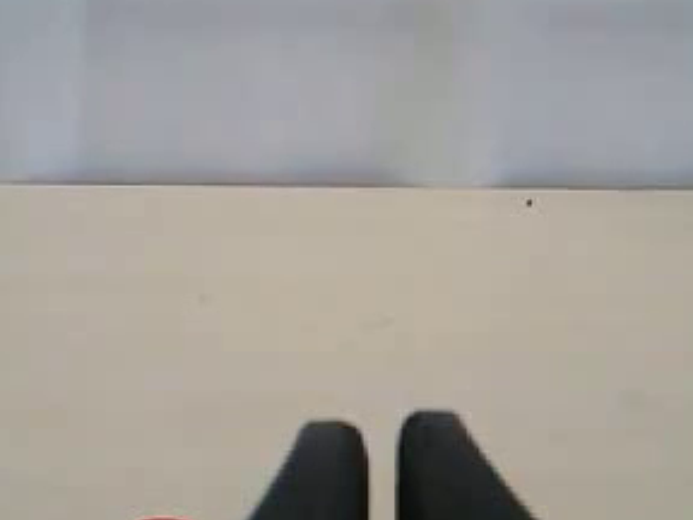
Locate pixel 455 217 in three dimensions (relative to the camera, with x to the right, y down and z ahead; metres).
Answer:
(0.065, -0.025, 0.700)

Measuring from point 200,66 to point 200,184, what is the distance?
0.078 metres

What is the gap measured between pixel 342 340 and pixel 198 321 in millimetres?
73

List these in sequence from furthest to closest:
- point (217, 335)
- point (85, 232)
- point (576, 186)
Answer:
point (576, 186) > point (85, 232) > point (217, 335)

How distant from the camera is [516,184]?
74.0cm

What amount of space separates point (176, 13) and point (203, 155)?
9.2 centimetres

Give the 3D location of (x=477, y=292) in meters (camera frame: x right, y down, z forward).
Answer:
(0.068, 0.017, 0.616)

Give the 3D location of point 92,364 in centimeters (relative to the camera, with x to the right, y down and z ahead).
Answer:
(-11.7, 4.8, 54.5)

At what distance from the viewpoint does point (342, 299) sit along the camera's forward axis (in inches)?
23.88

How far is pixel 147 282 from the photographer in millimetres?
617

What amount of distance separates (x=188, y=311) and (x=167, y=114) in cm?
16.8

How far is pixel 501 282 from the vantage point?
24.71 inches

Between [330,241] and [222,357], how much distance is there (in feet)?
0.445

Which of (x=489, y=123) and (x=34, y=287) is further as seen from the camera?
(x=489, y=123)

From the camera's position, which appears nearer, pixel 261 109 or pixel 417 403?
pixel 417 403

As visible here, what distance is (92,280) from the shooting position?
618 mm

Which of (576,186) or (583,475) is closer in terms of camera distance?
(583,475)

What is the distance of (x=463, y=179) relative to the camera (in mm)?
738

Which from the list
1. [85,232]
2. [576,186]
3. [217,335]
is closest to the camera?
[217,335]

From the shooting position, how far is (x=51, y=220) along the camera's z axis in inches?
26.82

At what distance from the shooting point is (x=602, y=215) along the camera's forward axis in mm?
706

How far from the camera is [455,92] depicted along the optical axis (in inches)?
27.84

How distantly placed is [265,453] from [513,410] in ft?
0.367
